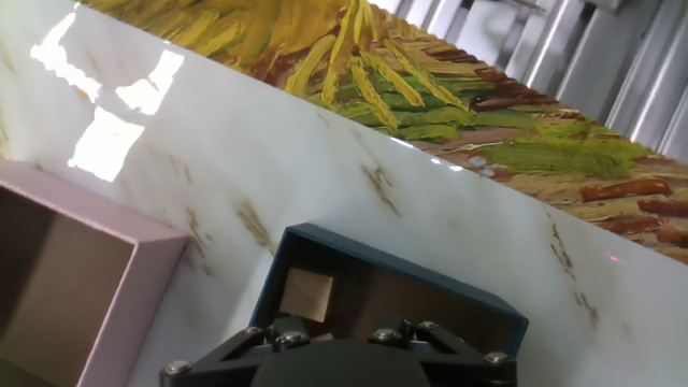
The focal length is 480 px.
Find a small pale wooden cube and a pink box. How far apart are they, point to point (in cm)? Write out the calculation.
Small pale wooden cube: at (309, 285), depth ≈ 32.0 cm
Pink box: at (89, 257), depth ≈ 36.2 cm
Gap in the image plane ≈ 16.6 cm
Depth gap = 36.2 - 32.0 = 4.2 cm
Total distance = √(gap in the image plane² + depth gap²) = √(16.6² + 4.2²) = 17.1 cm
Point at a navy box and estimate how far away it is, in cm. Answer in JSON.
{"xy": [381, 285], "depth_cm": 34.5}
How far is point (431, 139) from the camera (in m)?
0.348
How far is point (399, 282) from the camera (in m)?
0.344
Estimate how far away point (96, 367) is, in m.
0.294
